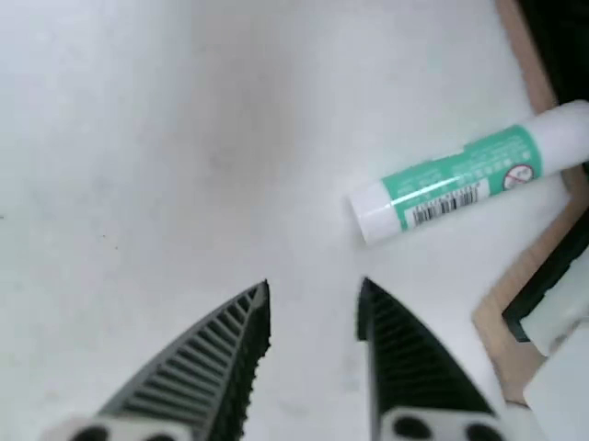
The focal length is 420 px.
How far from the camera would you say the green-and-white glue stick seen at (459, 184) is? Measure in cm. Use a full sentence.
The z-distance from the camera to the green-and-white glue stick seen at (459, 184) is 14.2 centimeters.
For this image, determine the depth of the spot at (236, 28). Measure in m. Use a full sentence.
The distance from the camera to the spot at (236, 28) is 0.125 meters.
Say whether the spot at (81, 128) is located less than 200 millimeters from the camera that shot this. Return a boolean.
true
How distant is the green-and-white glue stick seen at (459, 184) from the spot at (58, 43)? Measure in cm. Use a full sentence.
distance from the spot at (58, 43) to the green-and-white glue stick seen at (459, 184) is roughly 13.3 centimeters
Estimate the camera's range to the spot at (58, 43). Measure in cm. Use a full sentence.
The camera is separated from the spot at (58, 43) by 12.3 centimeters.
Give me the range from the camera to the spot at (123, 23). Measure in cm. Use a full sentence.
From the viewpoint of this photo, the spot at (123, 23) is 12.2 centimeters away.
